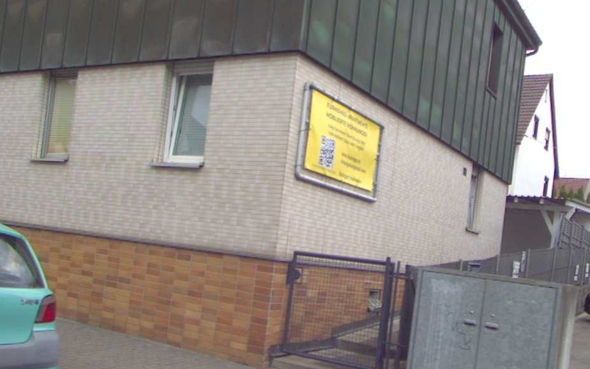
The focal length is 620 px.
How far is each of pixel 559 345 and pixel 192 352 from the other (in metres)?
4.17

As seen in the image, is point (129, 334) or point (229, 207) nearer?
point (229, 207)

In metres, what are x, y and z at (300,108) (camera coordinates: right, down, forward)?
(0.06, -0.83, 7.34)

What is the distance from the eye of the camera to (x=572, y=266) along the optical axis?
15.2m

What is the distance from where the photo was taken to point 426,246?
10.7 metres

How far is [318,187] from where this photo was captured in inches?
304

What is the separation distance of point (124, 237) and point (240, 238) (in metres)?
1.99

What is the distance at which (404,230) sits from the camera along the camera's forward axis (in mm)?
9890

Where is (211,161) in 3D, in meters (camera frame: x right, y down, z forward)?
(-1.02, -0.26, 7.76)

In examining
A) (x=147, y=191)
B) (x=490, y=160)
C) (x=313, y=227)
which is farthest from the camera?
(x=490, y=160)

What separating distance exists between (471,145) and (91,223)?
715cm

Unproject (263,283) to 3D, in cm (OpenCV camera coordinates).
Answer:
(-36, 109, 705)

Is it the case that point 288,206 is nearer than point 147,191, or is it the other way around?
point 288,206

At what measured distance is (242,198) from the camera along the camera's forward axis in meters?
7.44

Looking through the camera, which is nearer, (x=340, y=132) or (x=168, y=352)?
(x=168, y=352)

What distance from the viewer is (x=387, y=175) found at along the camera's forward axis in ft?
30.4

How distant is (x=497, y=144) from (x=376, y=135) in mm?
5585

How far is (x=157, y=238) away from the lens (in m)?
8.11

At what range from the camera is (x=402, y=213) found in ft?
32.1

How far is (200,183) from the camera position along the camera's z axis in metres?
7.81

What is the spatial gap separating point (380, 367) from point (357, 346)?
1.73 metres

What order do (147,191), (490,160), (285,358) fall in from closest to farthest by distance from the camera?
1. (285,358)
2. (147,191)
3. (490,160)

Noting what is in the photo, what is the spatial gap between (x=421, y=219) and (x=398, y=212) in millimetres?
938
